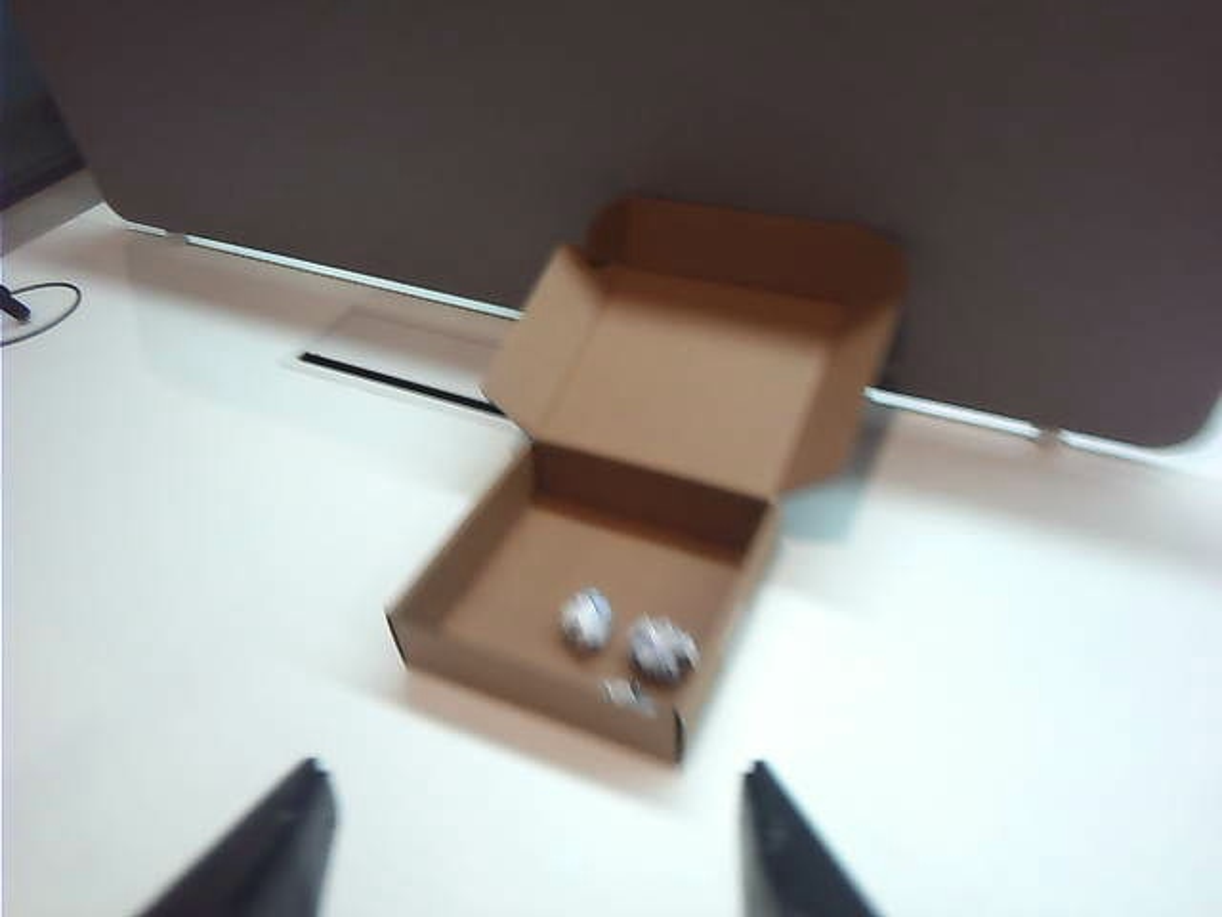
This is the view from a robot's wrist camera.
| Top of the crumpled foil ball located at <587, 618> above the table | 2.8 centimetres. |
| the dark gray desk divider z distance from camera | 56.4 centimetres. |
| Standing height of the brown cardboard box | 16.2 centimetres. |
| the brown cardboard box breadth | 23.8 centimetres. |
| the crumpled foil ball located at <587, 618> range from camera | 57.9 centimetres. |
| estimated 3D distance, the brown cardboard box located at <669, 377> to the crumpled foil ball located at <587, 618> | 20.3 centimetres. |
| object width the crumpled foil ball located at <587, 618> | 3.5 centimetres. |
